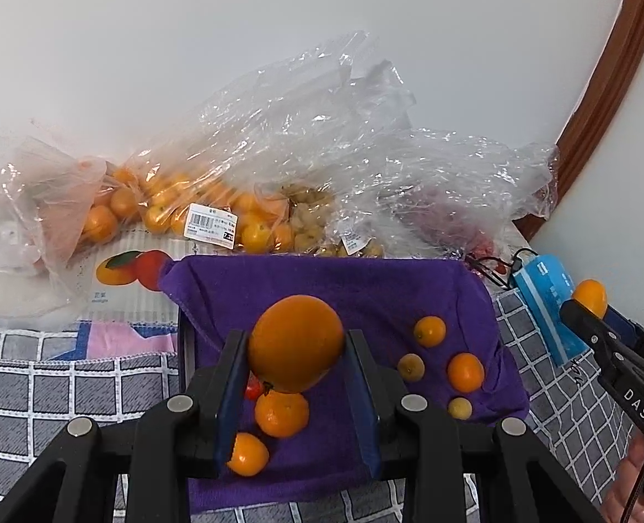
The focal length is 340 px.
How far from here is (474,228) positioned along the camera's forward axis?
38.6 centimetres

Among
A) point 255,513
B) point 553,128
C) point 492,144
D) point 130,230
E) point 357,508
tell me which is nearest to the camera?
point 255,513

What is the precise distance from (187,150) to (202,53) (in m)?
0.11

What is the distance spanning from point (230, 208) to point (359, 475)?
0.27 m

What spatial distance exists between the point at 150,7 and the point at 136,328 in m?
0.31

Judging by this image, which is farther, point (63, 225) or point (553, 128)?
point (553, 128)

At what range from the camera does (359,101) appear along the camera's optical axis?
34.9 cm

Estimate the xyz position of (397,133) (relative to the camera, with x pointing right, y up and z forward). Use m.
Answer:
(0.081, 0.133, 0.331)

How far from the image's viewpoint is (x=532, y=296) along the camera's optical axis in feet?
1.38

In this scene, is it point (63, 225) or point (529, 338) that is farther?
point (529, 338)

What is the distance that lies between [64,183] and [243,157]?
176 millimetres

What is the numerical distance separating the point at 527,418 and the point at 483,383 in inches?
3.40

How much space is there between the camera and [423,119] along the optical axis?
16.91 inches

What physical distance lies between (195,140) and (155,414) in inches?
11.08

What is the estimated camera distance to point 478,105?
1.423 feet

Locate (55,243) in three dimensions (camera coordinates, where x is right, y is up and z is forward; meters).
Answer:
(-0.199, 0.012, 0.199)

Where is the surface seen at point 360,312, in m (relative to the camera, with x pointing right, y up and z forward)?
(0.040, -0.053, 0.346)

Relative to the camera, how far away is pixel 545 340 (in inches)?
15.52

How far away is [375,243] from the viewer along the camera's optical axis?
39.5cm

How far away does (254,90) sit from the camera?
0.27 meters

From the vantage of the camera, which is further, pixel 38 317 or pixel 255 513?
pixel 38 317

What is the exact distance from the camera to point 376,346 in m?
0.33

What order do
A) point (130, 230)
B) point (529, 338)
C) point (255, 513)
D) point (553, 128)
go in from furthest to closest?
point (553, 128) > point (529, 338) > point (130, 230) > point (255, 513)
